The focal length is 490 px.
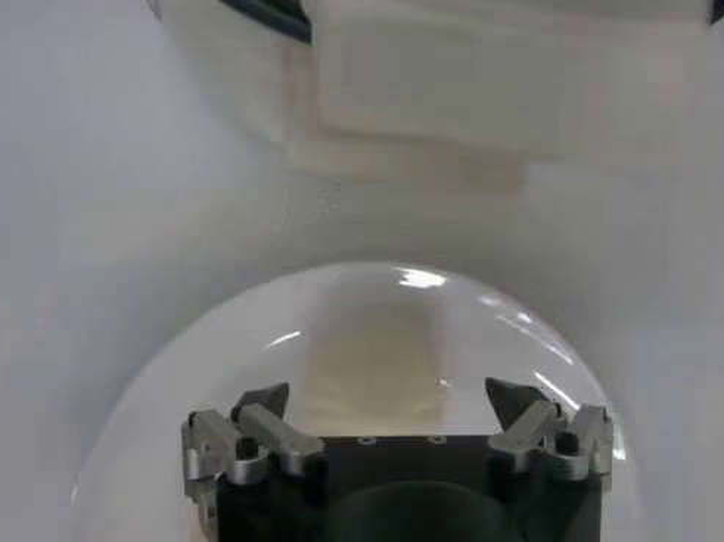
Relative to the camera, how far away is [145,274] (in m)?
0.271

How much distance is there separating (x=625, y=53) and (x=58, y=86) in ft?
1.119

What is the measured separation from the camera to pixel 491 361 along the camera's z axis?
0.275 meters

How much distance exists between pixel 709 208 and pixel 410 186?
0.195 m

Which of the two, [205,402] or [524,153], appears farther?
[524,153]

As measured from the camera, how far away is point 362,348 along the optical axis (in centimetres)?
27.0

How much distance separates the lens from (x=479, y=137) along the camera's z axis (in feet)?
0.967

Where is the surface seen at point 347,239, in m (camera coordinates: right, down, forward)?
(-0.008, -0.018, 0.283)

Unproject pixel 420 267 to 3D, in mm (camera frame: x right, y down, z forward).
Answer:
(32, -2, 265)

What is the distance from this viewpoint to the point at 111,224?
27.1 centimetres

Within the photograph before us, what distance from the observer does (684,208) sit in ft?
1.001

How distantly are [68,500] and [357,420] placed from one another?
0.530 feet

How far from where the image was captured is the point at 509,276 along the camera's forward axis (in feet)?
0.956

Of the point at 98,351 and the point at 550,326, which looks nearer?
the point at 98,351

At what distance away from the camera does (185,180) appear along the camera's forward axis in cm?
27.6

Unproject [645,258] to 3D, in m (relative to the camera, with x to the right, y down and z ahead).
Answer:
(0.178, -0.008, 0.301)

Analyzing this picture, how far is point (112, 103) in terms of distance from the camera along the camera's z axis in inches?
10.83

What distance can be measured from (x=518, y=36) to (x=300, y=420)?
0.868ft

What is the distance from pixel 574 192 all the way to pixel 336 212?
0.147m

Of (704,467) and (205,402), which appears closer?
(205,402)

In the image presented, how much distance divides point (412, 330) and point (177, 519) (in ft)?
0.528
